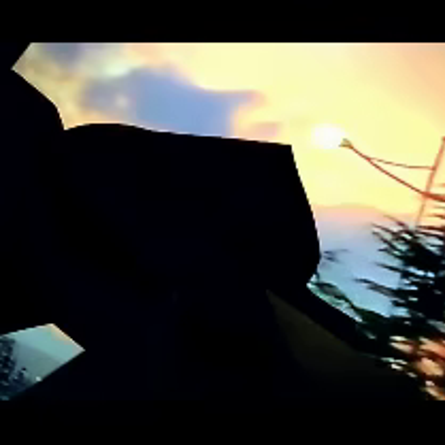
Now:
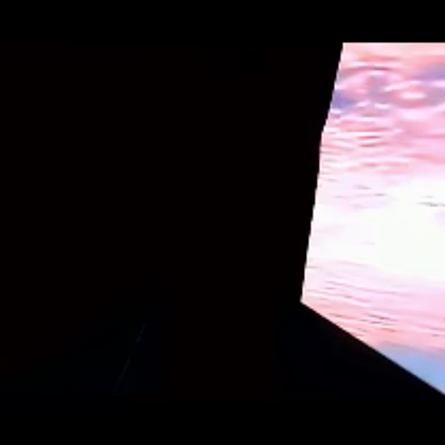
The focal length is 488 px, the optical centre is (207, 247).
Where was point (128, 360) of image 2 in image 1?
on the gripper
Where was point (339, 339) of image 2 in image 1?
on the gripper
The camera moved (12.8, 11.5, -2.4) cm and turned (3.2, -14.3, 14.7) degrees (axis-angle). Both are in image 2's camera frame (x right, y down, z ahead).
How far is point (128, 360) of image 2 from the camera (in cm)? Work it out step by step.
In image 1: it moves with the camera, so can't triangulate
Depth by eye ≈ 12.1 cm
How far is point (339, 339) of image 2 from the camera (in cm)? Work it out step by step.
In image 1: it moves with the camera, so can't triangulate
Depth by eye ≈ 12.5 cm
